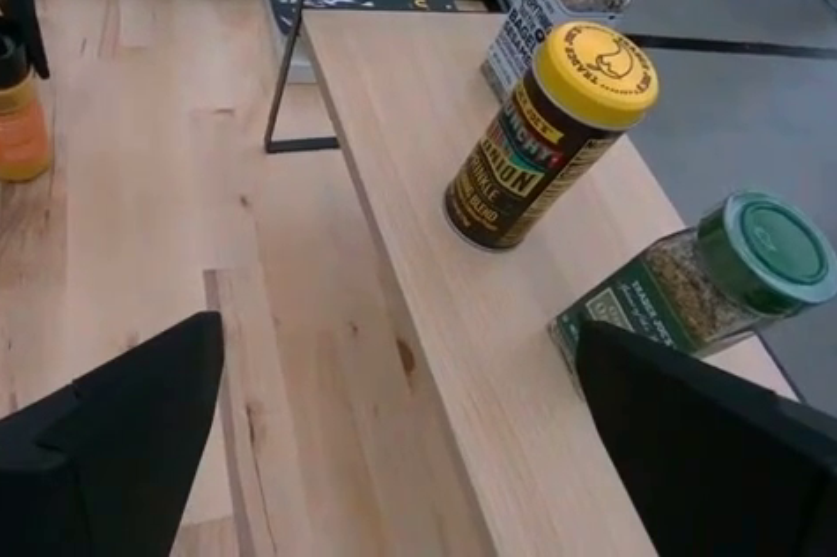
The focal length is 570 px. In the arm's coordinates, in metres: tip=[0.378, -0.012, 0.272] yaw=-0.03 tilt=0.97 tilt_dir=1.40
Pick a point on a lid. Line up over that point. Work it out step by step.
Lid: at (596, 73)
Going straight down, the gripper lands at: (272, 534)
Offset right in the image: about 0.088 m
Offset up in the image: about 0.128 m
Image right, in the arm's axes = (cos(yaw), sin(yaw)) = (cos(-0.03), sin(-0.03)) = (1.000, -0.030)
Image up, in the arm's axes = (-sin(yaw), cos(yaw)) = (0.030, 1.000)
Move = offset right * image right + offset up * image up = 0.088 * (1.000, -0.030) + 0.128 * (0.030, 1.000) = (0.092, 0.125) m
New position = tip + move = (0.378, -0.012) + (0.092, 0.125) = (0.470, 0.113) m
Distance to move = sqrt(0.092^2 + 0.125^2) = 0.155 m
Already lined up (within 0.02 m)? 0.155 >= 0.02, so no
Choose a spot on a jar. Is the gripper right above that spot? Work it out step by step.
Jar: at (740, 272)
Going straight down, the gripper lands at: (272, 534)
Offset right in the image: about 0.129 m
Offset up in the image: about 0.053 m
Image right, in the arm's axes = (cos(yaw), sin(yaw)) = (cos(-0.03), sin(-0.03)) = (1.000, -0.030)
Image up, in the arm's axes = (-sin(yaw), cos(yaw)) = (0.030, 1.000)
Move = offset right * image right + offset up * image up = 0.129 * (1.000, -0.030) + 0.053 * (0.030, 1.000) = (0.131, 0.049) m
New position = tip + move = (0.378, -0.012) + (0.131, 0.049) = (0.509, 0.037) m
Distance to move = sqrt(0.131^2 + 0.049^2) = 0.140 m
Lined up (within 0.02 m)? 0.140 >= 0.02, so no
